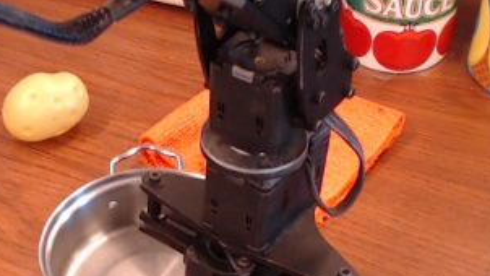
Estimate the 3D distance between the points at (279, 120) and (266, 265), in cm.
6.4
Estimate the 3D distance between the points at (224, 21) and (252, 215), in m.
0.085
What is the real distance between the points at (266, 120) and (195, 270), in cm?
8.6
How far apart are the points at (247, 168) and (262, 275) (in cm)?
6.0
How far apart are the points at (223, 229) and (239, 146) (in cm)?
4.2
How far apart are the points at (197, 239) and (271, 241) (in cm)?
3.7
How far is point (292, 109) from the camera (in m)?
0.347
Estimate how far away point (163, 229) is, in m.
0.420
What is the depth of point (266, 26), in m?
0.298
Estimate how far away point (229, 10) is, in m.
0.288
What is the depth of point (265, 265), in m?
0.392
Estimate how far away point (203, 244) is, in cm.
40.5
